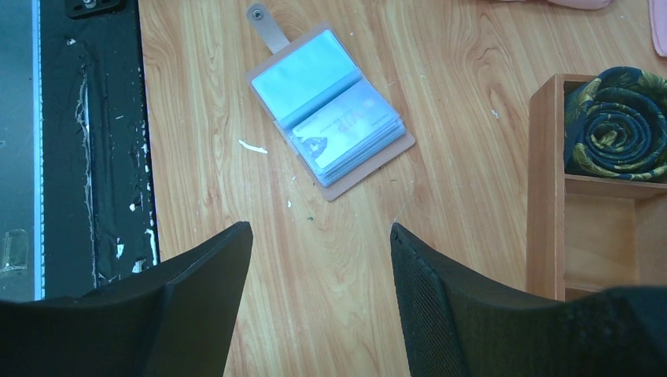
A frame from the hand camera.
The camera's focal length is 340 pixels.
Q: Is the gripper currently to the right of the card holder located at column 309, row 82, so that it must move left?
A: Yes.
